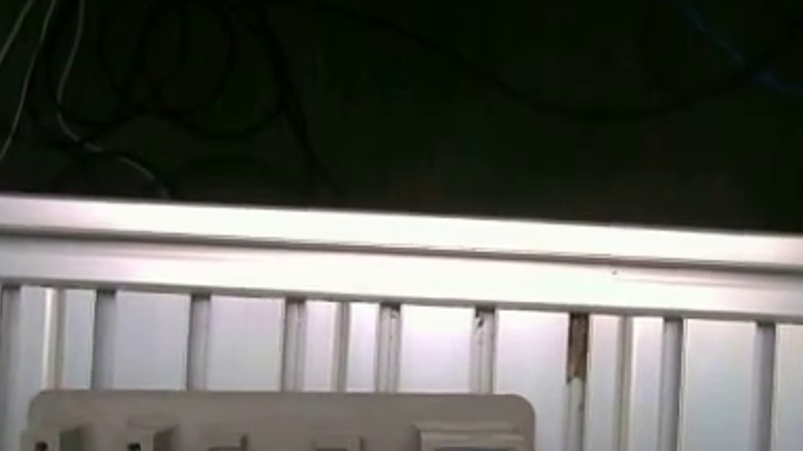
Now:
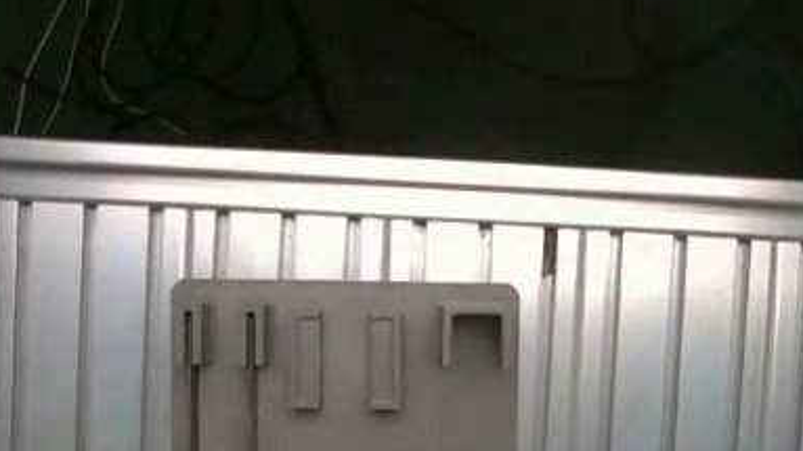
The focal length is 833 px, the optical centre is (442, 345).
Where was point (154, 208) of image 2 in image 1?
[7, 287]
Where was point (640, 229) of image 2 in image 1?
[708, 315]
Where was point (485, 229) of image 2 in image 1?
[484, 315]
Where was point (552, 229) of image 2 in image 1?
[581, 315]
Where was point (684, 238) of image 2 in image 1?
[771, 327]
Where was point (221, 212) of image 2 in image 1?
[103, 292]
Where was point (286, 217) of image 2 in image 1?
[197, 298]
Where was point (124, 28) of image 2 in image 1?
[83, 57]
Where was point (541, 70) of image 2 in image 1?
[549, 102]
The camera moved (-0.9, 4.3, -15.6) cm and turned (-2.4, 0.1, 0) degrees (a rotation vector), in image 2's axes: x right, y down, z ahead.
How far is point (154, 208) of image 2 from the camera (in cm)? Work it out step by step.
Same point in image 1: (7, 287)
Lens distortion: small
With the camera's turn undone = (7, 287) rotated by (2.4, -0.1, 0) degrees = (3, 252)
Shift in x = 3 - 154 = -151 px
Pixels from centre = 3 - 442 = -439 px
Depth = (focal length × move right - pixels from centre × move ahead) / shift = (833 × (-0.9) - (-439) × (-15.6)) / (-151) = (-749.7 - 6848.4) / (-151) = -7598.1 / (-151) = 50.3 cm
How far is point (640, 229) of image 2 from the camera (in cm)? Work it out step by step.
Same point in image 1: (708, 315)
Lens distortion: small
With the camera's turn undone = (708, 315) rotated by (2.4, -0.1, 0) degrees = (707, 280)
Shift in x = 707 - 640 = 67 px
Pixels from centre = 707 - 442 = 265 px
Depth = (focal length × move right - pixels from centre × move ahead) / shift = (833 × (-0.9) - 265 × (-15.6)) / 67 = (-749.7 - (-4134)) / 67 = 3384.3 / 67 = 50.5 cm
